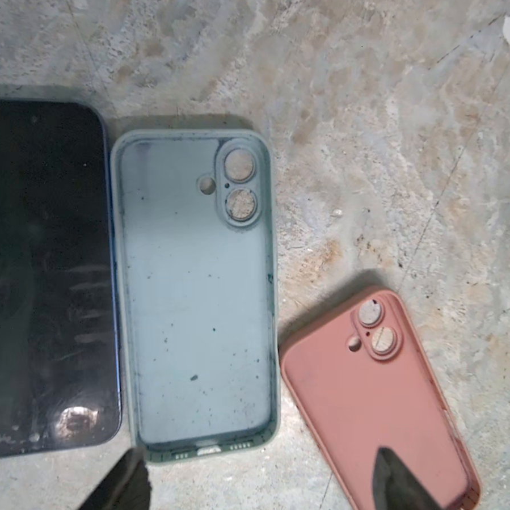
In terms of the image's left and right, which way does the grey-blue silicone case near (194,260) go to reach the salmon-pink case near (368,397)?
Right
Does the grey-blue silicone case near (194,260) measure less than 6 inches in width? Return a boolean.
True
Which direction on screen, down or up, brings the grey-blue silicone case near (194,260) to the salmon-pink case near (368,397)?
Down
